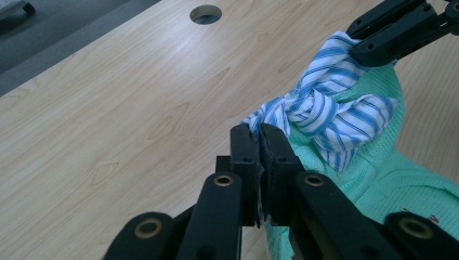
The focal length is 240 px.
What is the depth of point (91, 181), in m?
0.230
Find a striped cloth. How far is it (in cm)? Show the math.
Location: (341, 125)
Edge pixels: (299, 80), (360, 146)
Size in pixels = √((360 - 299)² + (146 - 80)²) = 90 px
True size ≈ 4.6 cm
Distance from the camera = focal length · true size / size in pixels = 240 · 4.6 / 90 = 12.3 cm
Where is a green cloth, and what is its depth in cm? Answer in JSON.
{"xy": [388, 185], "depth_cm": 20.4}
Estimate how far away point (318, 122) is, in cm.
11.0
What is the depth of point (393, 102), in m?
0.122
